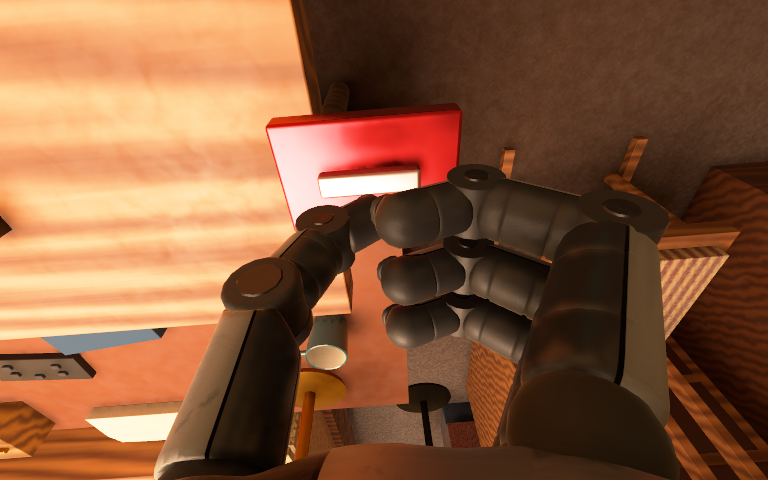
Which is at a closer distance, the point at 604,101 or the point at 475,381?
the point at 604,101

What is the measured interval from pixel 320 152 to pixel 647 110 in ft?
4.29

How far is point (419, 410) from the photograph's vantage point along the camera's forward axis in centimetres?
217.3

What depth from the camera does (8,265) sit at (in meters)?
0.31

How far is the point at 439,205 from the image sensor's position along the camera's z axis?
0.273 feet

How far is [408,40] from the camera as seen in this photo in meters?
0.90

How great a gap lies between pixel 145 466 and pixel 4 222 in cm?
110.5

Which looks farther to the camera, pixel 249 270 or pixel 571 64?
pixel 571 64

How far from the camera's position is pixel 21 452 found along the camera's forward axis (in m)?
0.90

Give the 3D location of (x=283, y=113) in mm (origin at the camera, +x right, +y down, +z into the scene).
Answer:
(-73, -92, 235)

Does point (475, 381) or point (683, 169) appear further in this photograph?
point (475, 381)

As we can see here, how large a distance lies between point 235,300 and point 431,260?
0.06 meters

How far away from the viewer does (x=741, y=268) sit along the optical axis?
1.10m

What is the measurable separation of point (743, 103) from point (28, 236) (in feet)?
5.63

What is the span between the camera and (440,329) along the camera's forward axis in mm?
112

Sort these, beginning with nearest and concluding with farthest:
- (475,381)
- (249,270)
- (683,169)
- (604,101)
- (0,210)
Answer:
(249,270) < (0,210) < (604,101) < (683,169) < (475,381)

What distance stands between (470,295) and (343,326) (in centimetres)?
63.8

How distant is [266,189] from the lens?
27.1 cm

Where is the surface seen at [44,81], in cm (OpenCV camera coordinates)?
(-22.6, -10.6, 21.6)

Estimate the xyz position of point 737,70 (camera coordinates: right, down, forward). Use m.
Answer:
(1.073, -0.514, 0.985)

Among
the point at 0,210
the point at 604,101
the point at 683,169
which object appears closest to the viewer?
the point at 0,210

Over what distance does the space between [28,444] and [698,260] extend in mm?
1858

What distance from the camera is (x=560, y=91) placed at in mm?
1001
